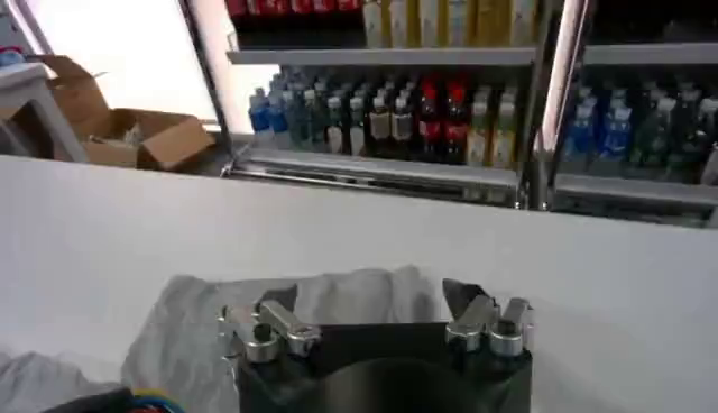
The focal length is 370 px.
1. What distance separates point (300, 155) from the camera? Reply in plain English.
122.1 centimetres from the camera.
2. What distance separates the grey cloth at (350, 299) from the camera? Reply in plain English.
Maybe 23.8 centimetres.
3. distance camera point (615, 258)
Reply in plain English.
I'd say 24.4 centimetres.
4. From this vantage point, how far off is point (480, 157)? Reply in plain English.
106.2 centimetres.
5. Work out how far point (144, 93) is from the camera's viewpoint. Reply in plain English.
Close to 228.0 centimetres.
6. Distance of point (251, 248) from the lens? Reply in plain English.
28.7 centimetres from the camera.
